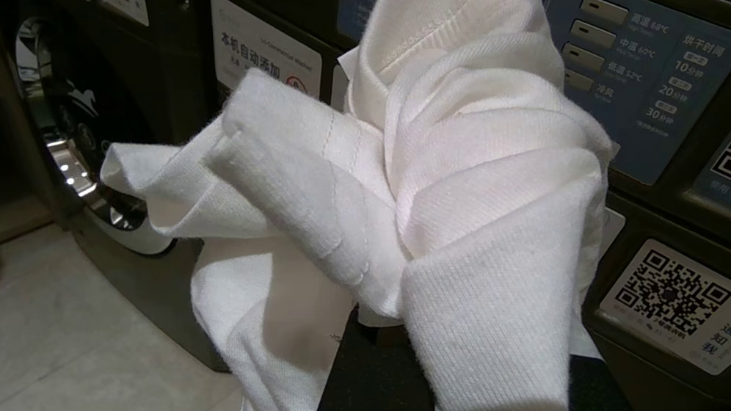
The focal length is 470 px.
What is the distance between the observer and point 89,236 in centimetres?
132.6

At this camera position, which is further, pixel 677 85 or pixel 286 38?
pixel 286 38

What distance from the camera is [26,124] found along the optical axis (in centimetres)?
129.0

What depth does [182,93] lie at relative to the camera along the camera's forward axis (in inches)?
28.09

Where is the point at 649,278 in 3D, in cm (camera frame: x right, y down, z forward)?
(21.9, 5.7, 34.8)

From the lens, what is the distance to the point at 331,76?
45.6 cm

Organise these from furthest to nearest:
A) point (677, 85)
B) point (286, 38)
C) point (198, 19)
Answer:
point (198, 19)
point (286, 38)
point (677, 85)

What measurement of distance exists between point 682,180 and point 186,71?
2.060 feet

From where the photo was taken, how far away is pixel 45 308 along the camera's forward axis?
1.348 meters

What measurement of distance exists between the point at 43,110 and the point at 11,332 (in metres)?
0.605

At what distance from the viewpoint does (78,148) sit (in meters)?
1.057

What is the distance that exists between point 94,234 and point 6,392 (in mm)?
407

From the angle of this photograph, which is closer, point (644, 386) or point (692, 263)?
point (692, 263)

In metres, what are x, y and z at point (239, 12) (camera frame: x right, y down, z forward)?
(-0.130, -0.200, 0.509)

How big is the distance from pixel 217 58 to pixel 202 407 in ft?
3.026

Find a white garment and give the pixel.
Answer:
(478,119)

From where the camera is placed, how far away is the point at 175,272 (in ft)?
3.448

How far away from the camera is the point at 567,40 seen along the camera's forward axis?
299mm
